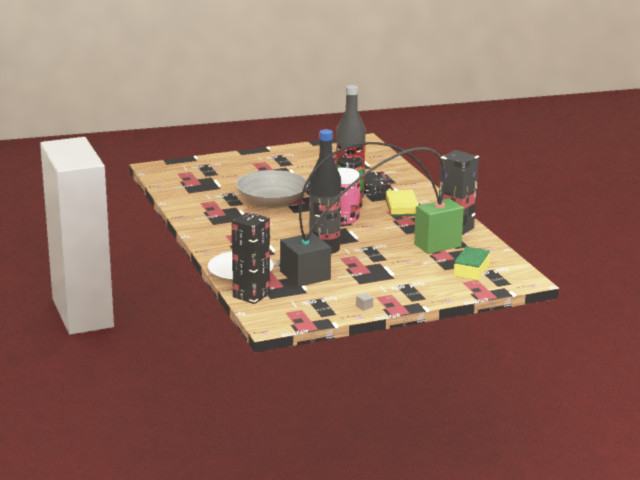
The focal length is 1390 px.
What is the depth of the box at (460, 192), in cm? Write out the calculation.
Physical size: about 7.9 cm
Endpoints: (444, 191), (475, 193)
Size in the image = sqrt((475 - 444)^2 + (193 - 191)^2) = 31 px
Distance from the camera = focal length * physical size / size in the image = 1390 * 7.9 / 31 = 354.2 cm
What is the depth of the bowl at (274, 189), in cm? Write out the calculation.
Physical size: about 16.9 cm
Endpoints: (238, 189), (302, 189)
Size in the image = 302 - 238 = 64 px
Distance from the camera = focal length * physical size / size in the image = 1390 * 16.9 / 64 = 367.0 cm
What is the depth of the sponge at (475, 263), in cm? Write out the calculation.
Physical size: about 7.9 cm
Endpoints: (455, 260), (487, 266)
Size in the image = sqrt((487 - 455)^2 + (266 - 260)^2) = 33 px
Distance from the camera = focal length * physical size / size in the image = 1390 * 7.9 / 33 = 332.8 cm
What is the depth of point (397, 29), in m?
6.70
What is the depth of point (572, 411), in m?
4.31
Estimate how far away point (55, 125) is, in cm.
644.9
